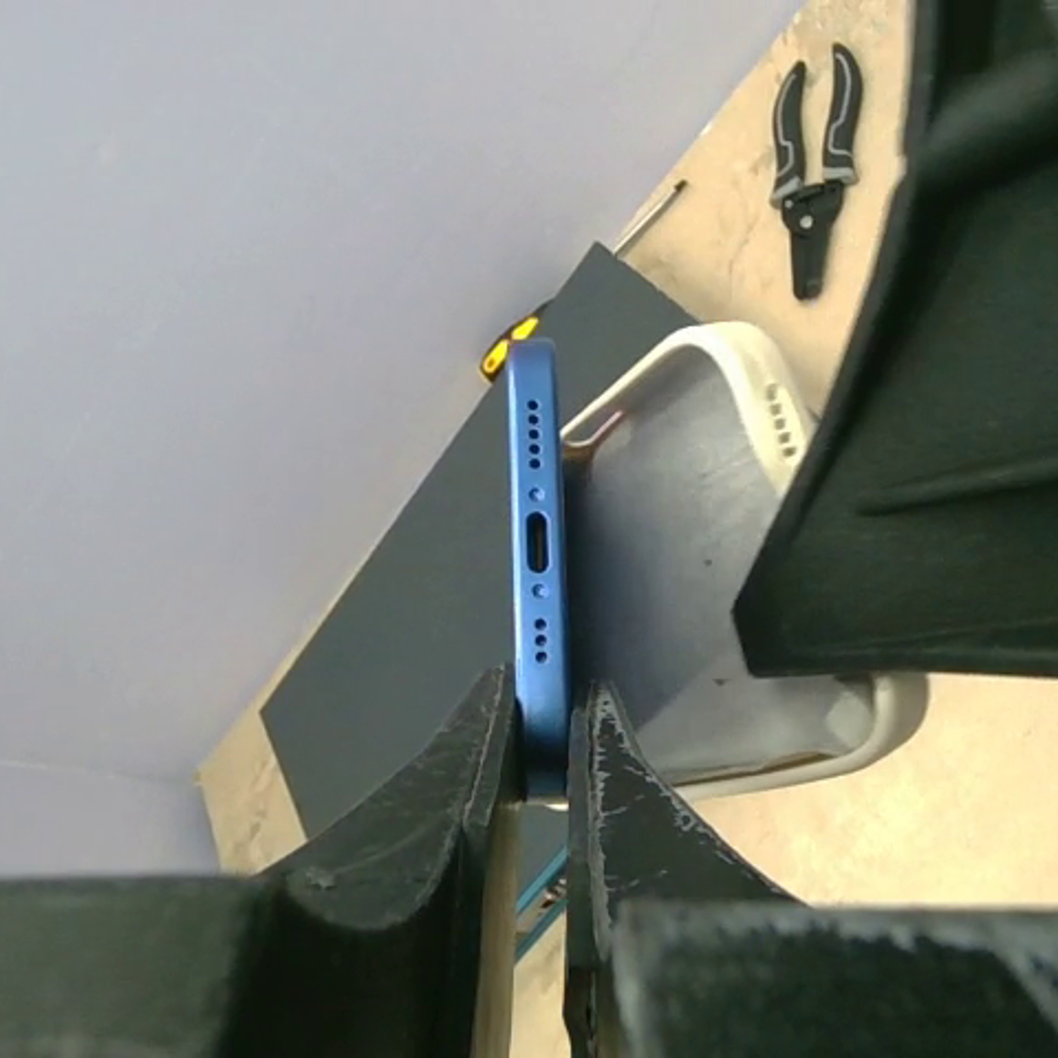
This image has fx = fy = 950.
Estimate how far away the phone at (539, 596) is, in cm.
13.8
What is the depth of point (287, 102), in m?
0.540
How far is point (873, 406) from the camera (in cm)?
12.6
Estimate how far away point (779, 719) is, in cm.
15.1
